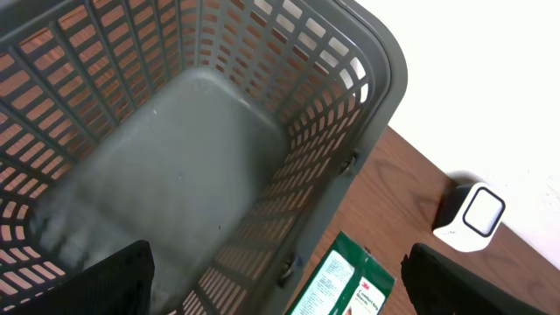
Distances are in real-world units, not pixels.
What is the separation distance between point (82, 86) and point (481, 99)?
58.6 centimetres

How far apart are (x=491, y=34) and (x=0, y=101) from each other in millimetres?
579

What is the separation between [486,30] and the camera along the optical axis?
1.316ft

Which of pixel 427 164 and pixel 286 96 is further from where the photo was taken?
pixel 427 164

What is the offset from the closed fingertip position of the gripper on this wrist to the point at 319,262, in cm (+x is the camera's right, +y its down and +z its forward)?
(6.7, 14.8, 39.6)

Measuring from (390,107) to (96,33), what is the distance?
0.296 metres

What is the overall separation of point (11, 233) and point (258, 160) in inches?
13.35

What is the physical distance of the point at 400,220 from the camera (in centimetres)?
57.1

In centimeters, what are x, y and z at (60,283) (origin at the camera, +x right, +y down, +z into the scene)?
(-26.3, 14.9, 33.5)

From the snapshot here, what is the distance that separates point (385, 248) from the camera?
54.1 centimetres

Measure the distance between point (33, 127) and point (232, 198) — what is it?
267 millimetres

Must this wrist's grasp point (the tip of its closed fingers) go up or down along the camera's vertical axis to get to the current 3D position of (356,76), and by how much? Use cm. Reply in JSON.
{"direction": "up", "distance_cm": 12.3}

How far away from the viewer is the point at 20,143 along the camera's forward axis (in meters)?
0.298

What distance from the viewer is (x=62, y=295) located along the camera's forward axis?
0.060m

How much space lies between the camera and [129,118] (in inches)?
17.51

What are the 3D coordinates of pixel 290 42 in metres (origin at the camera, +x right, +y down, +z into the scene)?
(0.010, -0.143, 0.351)

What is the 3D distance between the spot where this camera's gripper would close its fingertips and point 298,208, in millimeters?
165

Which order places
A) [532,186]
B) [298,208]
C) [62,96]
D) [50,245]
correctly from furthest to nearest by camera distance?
[532,186]
[50,245]
[62,96]
[298,208]

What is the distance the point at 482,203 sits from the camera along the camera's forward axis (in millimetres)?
546

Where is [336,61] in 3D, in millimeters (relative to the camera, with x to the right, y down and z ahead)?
(63, -112, 330)

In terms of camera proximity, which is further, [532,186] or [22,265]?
[532,186]

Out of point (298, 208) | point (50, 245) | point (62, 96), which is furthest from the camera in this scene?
point (50, 245)

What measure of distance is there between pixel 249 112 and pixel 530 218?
0.639 meters

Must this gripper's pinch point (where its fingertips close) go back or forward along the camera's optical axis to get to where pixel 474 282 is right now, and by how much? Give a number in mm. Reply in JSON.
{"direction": "back", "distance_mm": 28}

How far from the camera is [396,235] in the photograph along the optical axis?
558 millimetres

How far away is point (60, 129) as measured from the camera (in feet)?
1.078

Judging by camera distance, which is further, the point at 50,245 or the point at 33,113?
the point at 50,245
